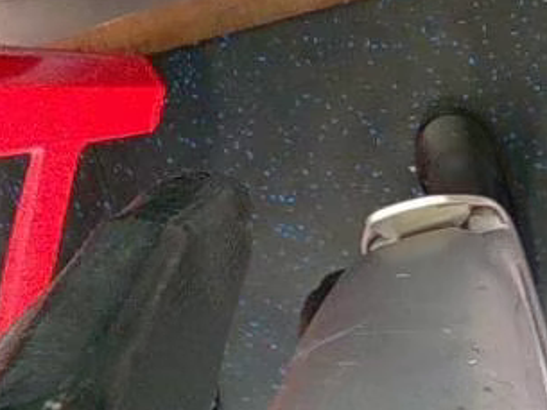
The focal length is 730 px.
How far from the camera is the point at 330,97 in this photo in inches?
24.66

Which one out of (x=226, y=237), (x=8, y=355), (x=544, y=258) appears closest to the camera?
(x=8, y=355)

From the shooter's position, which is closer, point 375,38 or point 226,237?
point 226,237

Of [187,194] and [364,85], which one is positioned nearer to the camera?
[187,194]

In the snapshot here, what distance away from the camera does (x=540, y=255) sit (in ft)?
1.98

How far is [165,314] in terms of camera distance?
2.72 inches

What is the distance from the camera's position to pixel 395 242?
0.24m

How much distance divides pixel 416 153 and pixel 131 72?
0.25 m

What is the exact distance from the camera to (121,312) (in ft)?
0.22

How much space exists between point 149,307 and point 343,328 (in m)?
0.12

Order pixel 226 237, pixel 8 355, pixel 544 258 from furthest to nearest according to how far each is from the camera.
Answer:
pixel 544 258 > pixel 226 237 > pixel 8 355

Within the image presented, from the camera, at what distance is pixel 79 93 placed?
576 millimetres

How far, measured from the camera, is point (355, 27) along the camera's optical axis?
609 millimetres

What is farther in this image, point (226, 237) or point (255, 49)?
point (255, 49)

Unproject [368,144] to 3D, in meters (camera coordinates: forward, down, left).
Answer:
(0.626, -0.053, -0.083)

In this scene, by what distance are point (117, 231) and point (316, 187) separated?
571 mm

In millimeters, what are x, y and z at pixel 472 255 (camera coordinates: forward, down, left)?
(218, 16, -61)

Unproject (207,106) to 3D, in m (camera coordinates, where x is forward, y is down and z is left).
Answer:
(0.659, -0.088, 0.057)

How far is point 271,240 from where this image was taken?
667mm

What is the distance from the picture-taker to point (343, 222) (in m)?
0.65

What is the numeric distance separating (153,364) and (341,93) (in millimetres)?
572

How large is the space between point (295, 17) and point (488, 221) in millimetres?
397

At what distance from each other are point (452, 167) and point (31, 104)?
0.32m
